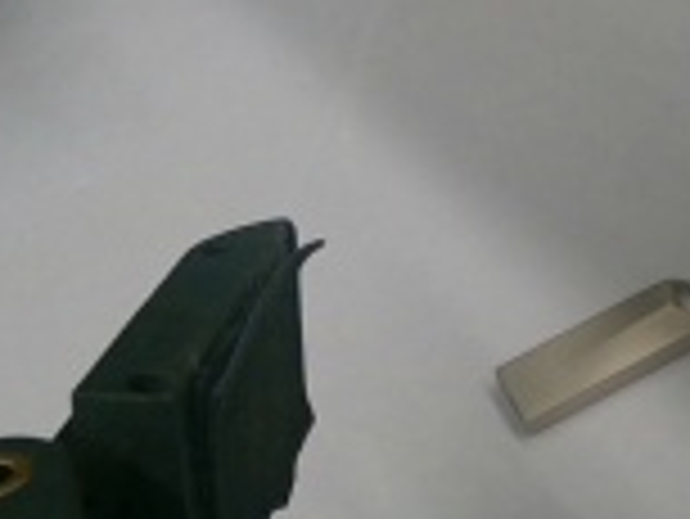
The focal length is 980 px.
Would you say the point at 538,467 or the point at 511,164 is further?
the point at 511,164

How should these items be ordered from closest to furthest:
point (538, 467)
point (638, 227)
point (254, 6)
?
point (538, 467) → point (638, 227) → point (254, 6)

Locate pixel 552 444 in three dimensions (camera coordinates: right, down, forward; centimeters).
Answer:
(3.4, 3.0, 15.7)

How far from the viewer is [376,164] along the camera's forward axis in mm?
209

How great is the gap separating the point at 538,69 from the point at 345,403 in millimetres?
88

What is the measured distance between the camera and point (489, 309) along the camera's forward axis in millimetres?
177

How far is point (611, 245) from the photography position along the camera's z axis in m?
0.177

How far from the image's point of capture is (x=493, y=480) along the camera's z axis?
0.512 ft

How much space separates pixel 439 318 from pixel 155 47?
0.397 ft

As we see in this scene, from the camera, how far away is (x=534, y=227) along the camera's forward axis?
0.185 metres

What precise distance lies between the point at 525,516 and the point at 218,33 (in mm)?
154

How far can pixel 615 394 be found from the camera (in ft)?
0.520

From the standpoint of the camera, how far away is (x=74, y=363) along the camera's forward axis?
0.653 feet

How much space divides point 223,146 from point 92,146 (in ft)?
0.113

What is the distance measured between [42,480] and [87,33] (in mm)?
219

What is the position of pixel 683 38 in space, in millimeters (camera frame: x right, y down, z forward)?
(74, -48, 205)

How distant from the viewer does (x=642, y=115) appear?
0.640 ft

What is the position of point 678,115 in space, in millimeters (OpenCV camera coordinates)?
(68, -29, 192)

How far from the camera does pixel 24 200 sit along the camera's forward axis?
23.5 centimetres

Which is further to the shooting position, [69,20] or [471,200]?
[69,20]

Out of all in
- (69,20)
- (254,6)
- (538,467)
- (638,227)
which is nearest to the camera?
(538,467)

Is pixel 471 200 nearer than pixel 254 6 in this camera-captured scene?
Yes

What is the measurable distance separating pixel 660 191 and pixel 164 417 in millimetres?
134
